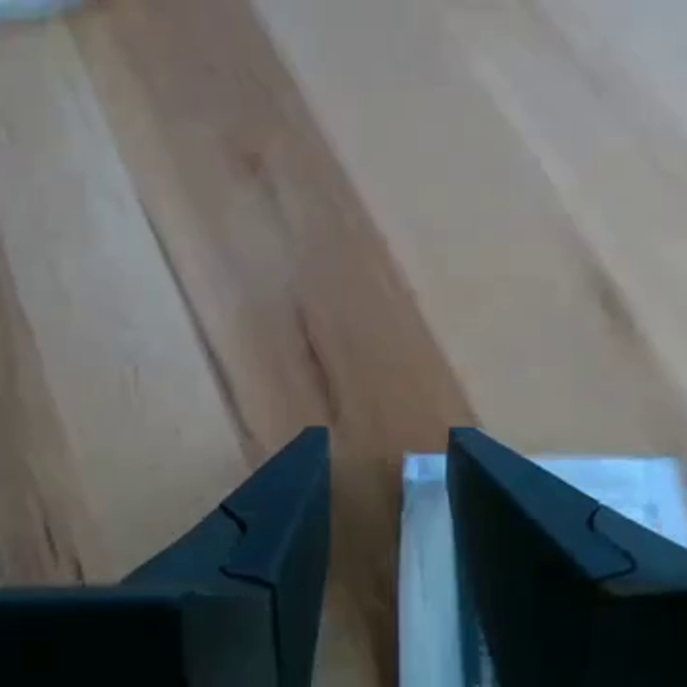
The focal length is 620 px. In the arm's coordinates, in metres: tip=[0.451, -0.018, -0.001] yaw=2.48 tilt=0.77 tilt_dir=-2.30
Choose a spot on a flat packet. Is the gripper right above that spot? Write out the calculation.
Flat packet: pixel (426, 516)
Spot straight below the gripper: (392, 460)
Error right in the picture ~ 0.006 m
Error up in the picture ~ -0.011 m
Picture right, in the arm's axes = (cos(yaw), sin(yaw)) = (cos(2.48), sin(2.48)) = (-0.789, 0.614)
Picture up, in the arm's axes = (-sin(yaw), cos(yaw)) = (-0.614, -0.789)
Move = error right * picture right + error up * picture up = 0.006 * (-0.789, 0.614) + (-0.011) * (-0.614, -0.789) = (0.002, 0.012) m
Goal = tip + move = (0.451, -0.018) + (0.002, 0.012) = (0.453, -0.006) m
Length of the move = sqrt(0.002**2 + 0.012**2) = 0.012 m
Lined up (within 0.02 m)? 0.012 < 0.02, so yes
